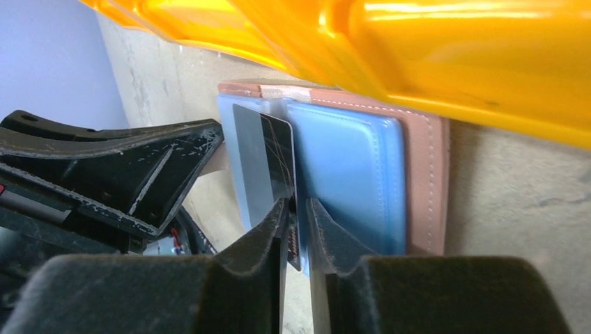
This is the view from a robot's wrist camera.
**Depth comparison between the spot at (139, 129) and the spot at (550, 235): which is farther?
Options: the spot at (139, 129) | the spot at (550, 235)**
the spot at (139, 129)

**So how far is the spot at (435, 216) from the spot at (250, 40)?
Options: 135 millimetres | 79 millimetres**
79 millimetres

**Judging from the image, how far is the spot at (139, 129) from the spot at (313, 161)?
Options: 78 millimetres | 45 millimetres | 26 millimetres | 134 millimetres**
134 millimetres

**Please estimate how far the spot at (259, 284) lies from the spot at (135, 138).
Options: 166 millimetres | 779 millimetres | 76 millimetres | 359 millimetres**
166 millimetres

**Of the two, the spot at (135, 138) and the spot at (250, 40), which is closest to the camera?
Options: the spot at (250, 40) | the spot at (135, 138)**
the spot at (250, 40)

**The spot at (259, 284) and the spot at (435, 216): which one is nearer to the camera?
Options: the spot at (435, 216) | the spot at (259, 284)**
the spot at (259, 284)

